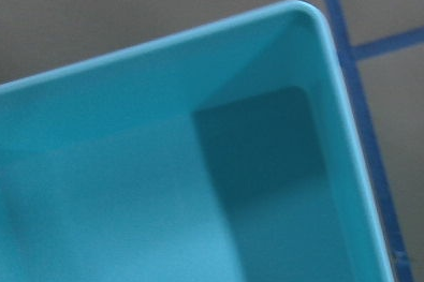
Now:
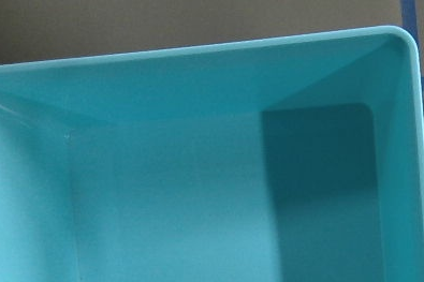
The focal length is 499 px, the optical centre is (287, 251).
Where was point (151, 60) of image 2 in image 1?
[50, 84]
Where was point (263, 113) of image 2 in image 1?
[194, 113]
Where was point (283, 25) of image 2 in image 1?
[201, 19]
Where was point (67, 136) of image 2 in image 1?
[0, 175]
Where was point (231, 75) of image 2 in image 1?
[143, 84]
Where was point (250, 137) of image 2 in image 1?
[187, 143]
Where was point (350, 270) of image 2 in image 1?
[314, 263]
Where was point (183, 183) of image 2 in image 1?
[127, 203]
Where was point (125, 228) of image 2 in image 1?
[76, 259]
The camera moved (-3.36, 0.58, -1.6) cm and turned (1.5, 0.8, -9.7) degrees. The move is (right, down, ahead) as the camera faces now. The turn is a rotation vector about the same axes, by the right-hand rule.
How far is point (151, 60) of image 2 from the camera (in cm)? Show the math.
Same point in image 1: (50, 84)
Lens distortion: small
With the camera's turn undone = (50, 84) rotated by (-1.5, -0.8, 9.7) degrees = (74, 59)
Disparity in x = 74 - 151 = -77 px
Pixels from centre = 74 - 287 = -213 px
Depth = (focal length * move right - pixels from centre * move ahead) / disparity = (499 * (-3.36) - (-213) * (-1.6)) / (-77) = (-1676.64 - 340.8) / (-77) = -2017.44 / (-77) = 26.2 cm
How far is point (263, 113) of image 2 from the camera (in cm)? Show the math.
Same point in image 1: (194, 113)
Lens distortion: small
With the camera's turn undone = (194, 113) rotated by (-1.5, -0.8, 9.7) degrees = (211, 112)
Disparity in x = 211 - 263 = -52 px
Pixels from centre = 211 - 287 = -76 px
Depth = (focal length * move right - pixels from centre * move ahead) / disparity = (499 * (-3.36) - (-76) * (-1.6)) / (-52) = (-1676.64 - 121.6) / (-52) = -1798.24 / (-52) = 34.6 cm
